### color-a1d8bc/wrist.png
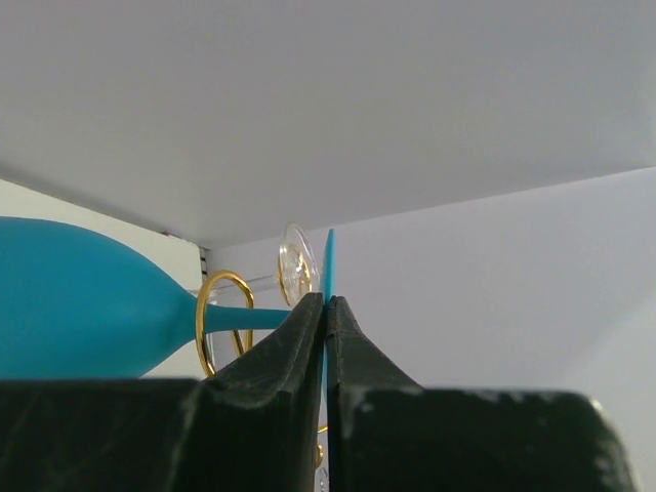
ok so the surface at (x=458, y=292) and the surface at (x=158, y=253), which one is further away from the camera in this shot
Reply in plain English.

Probably the surface at (x=458, y=292).

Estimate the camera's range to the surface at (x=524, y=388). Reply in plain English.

Maybe 852 mm.

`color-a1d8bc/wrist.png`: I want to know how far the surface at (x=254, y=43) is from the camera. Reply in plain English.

Depth: 353 mm.

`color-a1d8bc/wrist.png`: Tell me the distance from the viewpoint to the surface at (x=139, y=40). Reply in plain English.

The surface at (x=139, y=40) sits about 332 mm away.

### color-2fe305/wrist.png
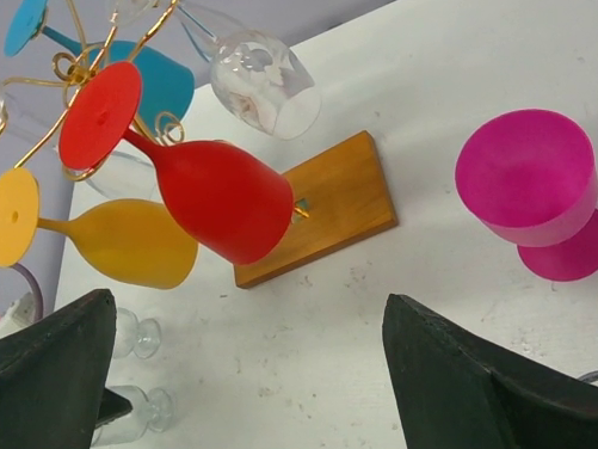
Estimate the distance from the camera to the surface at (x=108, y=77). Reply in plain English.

That's 325 mm.

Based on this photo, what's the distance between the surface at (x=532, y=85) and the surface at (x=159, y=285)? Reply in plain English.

Just about 416 mm.

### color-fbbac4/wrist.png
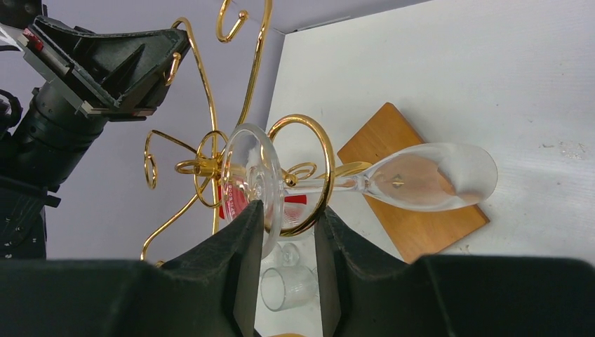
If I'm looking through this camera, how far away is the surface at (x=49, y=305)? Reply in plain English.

I'd estimate 30 mm.

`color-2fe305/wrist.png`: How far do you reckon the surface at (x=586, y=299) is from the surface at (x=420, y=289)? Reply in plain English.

144 mm

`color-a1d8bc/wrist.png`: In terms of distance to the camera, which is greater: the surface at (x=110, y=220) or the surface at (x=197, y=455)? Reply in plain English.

The surface at (x=110, y=220) is the more distant one.

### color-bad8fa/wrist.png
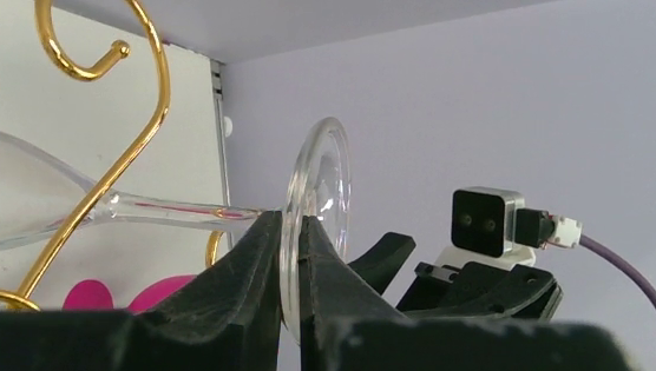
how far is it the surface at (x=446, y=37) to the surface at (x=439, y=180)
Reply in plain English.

Close to 230 mm.

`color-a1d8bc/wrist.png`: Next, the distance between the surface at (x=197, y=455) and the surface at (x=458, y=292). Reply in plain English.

I get 904 mm.

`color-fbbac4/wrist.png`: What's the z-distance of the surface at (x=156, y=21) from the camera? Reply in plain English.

Looks like 592 mm.

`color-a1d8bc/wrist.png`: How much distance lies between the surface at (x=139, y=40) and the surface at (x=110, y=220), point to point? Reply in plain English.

Roughly 387 mm in a straight line.

